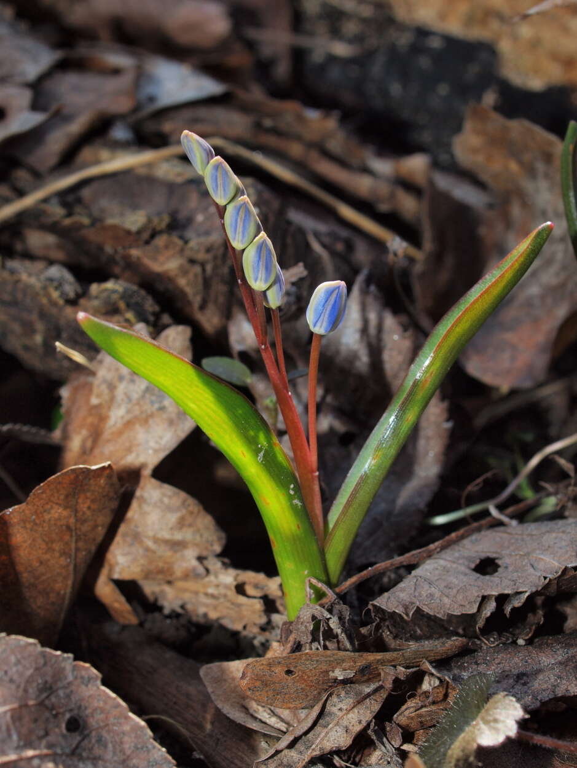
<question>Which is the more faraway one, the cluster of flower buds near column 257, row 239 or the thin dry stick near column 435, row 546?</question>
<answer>The thin dry stick</answer>
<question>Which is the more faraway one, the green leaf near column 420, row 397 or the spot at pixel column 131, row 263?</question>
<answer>The spot at pixel column 131, row 263</answer>
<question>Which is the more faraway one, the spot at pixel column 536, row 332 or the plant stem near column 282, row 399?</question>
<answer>The spot at pixel column 536, row 332</answer>
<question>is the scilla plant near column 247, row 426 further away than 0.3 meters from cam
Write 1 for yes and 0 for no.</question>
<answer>0</answer>
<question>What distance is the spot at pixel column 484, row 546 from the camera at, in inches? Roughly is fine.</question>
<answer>8 inches</answer>
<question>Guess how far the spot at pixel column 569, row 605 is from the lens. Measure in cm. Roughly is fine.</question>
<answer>20 centimeters</answer>
